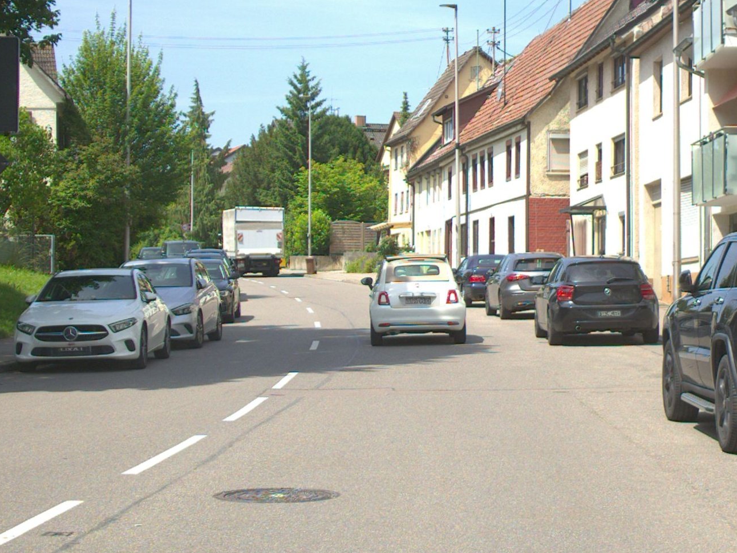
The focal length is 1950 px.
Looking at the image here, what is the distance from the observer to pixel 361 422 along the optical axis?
18623 millimetres

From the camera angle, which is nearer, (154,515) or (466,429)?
(154,515)

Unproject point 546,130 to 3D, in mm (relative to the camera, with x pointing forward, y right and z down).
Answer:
(61010, 5582, -4514)

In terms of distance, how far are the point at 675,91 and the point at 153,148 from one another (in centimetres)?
1858

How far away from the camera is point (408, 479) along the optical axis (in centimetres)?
1375

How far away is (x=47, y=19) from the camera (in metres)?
36.5

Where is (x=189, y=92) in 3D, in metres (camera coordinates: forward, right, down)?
(61.96, -5.65, -5.77)

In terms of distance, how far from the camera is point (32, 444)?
54.1 ft

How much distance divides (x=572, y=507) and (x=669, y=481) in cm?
173

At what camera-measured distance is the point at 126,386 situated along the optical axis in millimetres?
24295

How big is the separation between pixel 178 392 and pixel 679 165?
25.5m

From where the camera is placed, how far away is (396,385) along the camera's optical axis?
940 inches

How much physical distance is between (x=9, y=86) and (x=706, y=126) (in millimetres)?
18163

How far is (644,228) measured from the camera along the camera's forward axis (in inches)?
2010

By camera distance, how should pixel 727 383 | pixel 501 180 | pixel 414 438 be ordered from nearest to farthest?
1. pixel 727 383
2. pixel 414 438
3. pixel 501 180

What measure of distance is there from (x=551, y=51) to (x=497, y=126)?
14.6 ft

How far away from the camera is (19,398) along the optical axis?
22188 millimetres

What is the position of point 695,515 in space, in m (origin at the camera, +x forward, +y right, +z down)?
(12.00, 2.02, 1.46)

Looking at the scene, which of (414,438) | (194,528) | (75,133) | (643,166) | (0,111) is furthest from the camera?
(75,133)

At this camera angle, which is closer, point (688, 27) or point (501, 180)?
point (688, 27)

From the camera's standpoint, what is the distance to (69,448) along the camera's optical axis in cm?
1608

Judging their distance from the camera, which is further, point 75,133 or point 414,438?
point 75,133

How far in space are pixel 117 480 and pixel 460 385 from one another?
1044cm
